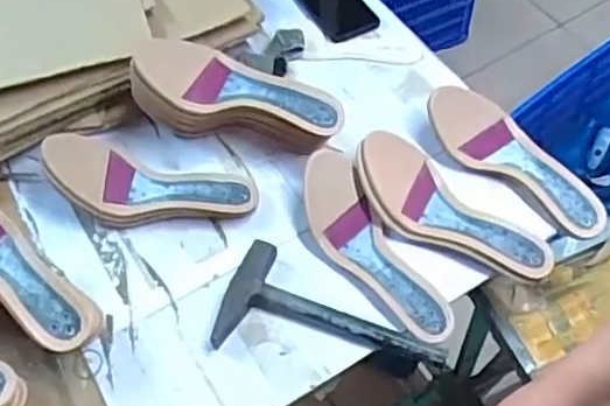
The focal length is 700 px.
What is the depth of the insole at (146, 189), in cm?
79.0
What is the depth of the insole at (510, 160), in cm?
81.8
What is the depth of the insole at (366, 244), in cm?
75.6
